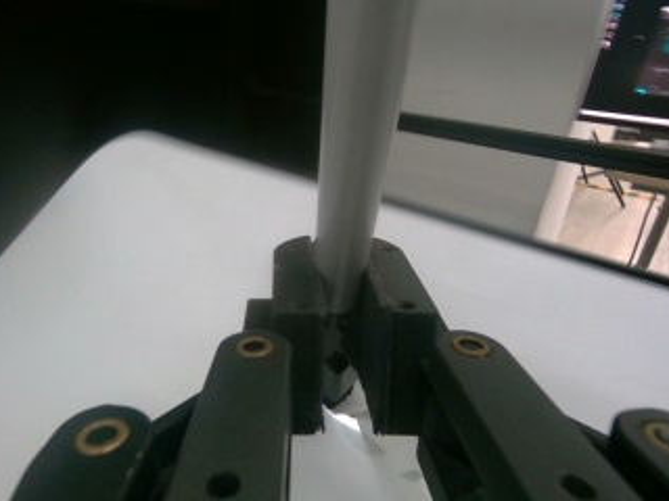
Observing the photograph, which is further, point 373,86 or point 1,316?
point 1,316

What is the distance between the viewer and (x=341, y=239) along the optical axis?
0.09 meters

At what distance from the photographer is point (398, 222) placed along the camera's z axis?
0.516 ft

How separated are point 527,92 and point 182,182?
1.40m

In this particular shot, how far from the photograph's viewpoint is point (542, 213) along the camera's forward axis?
57.65 inches

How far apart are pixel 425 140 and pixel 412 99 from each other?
0.14 meters

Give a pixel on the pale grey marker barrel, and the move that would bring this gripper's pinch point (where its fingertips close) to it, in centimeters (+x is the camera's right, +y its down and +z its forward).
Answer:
(358, 134), offset (0.5, -2.4, -4.2)

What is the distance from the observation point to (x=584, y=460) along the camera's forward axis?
0.05 m

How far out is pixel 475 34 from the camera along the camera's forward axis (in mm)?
1383

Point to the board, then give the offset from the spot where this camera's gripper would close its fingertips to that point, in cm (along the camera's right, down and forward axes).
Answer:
(113, 272), offset (-9.2, 0.3, 7.2)

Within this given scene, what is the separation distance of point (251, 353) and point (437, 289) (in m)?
0.08

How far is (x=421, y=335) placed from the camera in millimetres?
77

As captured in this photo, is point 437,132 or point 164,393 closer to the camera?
point 164,393

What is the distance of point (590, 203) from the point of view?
3.29 metres

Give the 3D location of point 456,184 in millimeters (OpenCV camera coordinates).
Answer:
(402, -218, 1549)

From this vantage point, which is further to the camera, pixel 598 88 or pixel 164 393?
pixel 598 88

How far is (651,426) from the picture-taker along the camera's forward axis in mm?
61

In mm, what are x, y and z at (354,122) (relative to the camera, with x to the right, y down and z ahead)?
(3, -20, 70)

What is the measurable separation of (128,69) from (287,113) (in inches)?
17.39
